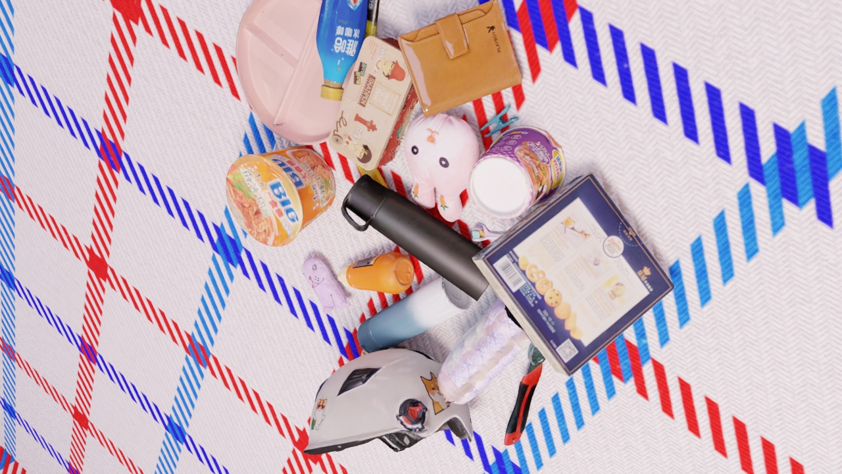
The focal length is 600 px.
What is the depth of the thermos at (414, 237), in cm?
87.7
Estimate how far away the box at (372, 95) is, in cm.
84.1
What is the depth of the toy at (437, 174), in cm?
84.3
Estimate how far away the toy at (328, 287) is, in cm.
105.8
